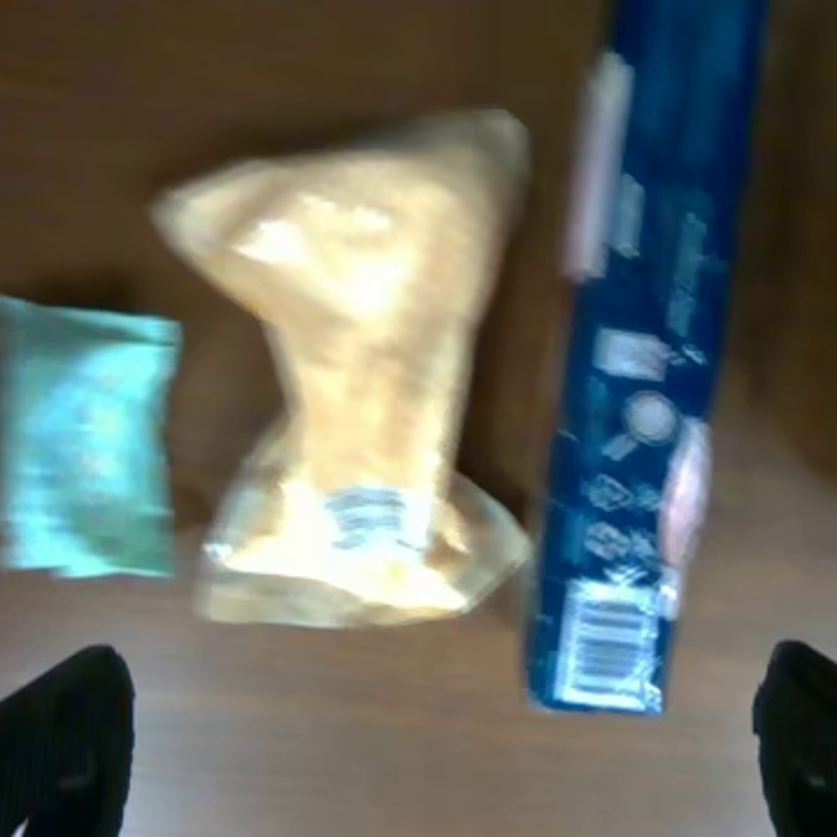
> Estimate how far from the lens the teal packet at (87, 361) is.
30.3 cm
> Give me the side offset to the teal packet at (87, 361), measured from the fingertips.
Left: 15.5 cm
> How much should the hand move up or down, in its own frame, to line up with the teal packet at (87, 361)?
Down: 4.0 cm
